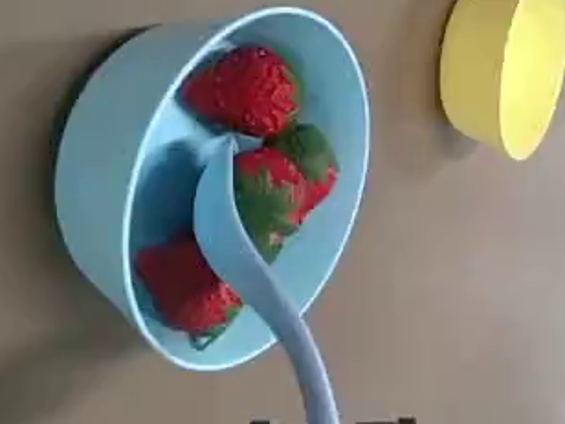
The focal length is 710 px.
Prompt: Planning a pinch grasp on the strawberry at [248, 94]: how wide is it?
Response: Approximately 33 mm.

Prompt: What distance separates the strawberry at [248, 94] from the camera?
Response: Approximately 236 mm.

